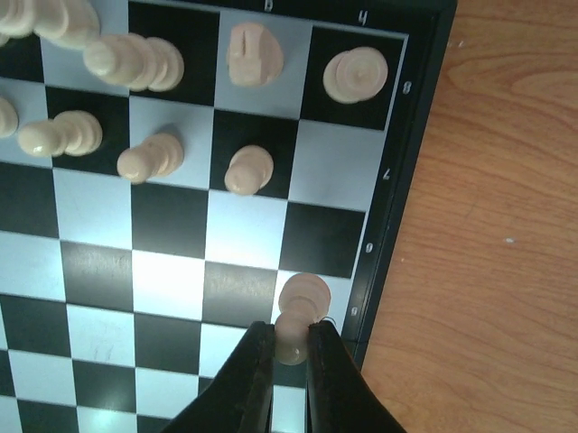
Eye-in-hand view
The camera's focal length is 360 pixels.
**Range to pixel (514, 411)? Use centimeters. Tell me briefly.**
From the viewpoint of this photo, pixel (514, 411) is 19.6 centimeters away.

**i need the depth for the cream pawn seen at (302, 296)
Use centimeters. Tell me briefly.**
The cream pawn seen at (302, 296) lies at roughly 10.7 centimeters from the camera.

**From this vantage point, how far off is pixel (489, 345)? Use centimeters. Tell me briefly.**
From the viewpoint of this photo, pixel (489, 345) is 18.1 centimeters away.

